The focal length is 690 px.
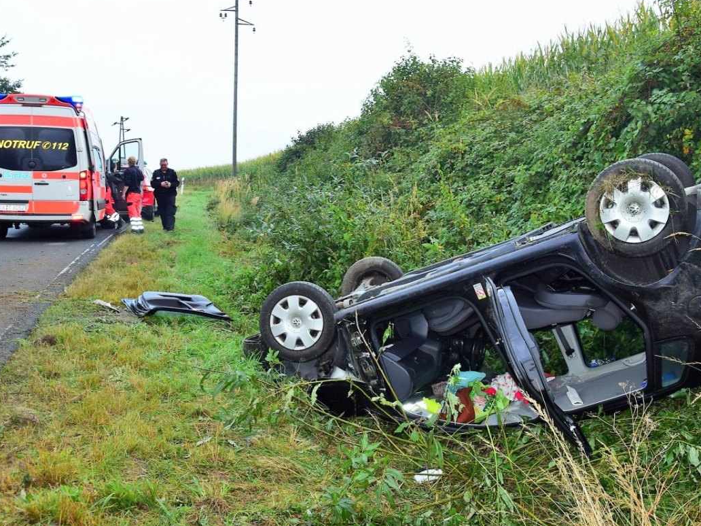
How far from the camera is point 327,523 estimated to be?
10.5 feet

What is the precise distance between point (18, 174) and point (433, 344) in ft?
38.0

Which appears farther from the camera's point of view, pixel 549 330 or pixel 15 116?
pixel 15 116

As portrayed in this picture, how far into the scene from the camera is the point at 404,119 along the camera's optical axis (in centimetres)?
1682

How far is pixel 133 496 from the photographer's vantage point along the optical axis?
3.30 meters

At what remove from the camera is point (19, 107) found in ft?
45.2

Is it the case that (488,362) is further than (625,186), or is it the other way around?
(488,362)

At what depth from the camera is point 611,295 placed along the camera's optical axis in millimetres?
3677

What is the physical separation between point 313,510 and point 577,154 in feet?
19.2

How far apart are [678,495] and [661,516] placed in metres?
0.18

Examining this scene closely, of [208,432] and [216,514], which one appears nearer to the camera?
[216,514]

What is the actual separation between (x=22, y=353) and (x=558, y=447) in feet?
13.8

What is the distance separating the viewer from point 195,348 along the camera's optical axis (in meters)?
5.99

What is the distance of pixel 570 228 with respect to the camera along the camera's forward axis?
4061 millimetres

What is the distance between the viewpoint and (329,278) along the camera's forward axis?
7260 mm

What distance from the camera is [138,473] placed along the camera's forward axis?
3663mm

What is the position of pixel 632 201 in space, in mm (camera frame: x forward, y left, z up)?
(3677, -1513, 330)

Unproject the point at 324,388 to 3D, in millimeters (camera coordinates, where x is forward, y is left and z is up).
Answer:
(4449, 167, -802)

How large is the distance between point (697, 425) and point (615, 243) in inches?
40.4

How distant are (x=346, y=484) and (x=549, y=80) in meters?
12.7

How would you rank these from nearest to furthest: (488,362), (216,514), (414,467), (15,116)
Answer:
(216,514)
(414,467)
(488,362)
(15,116)

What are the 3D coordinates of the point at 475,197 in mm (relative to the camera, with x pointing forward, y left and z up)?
(9266, -1673, 880)

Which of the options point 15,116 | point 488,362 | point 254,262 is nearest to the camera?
point 488,362
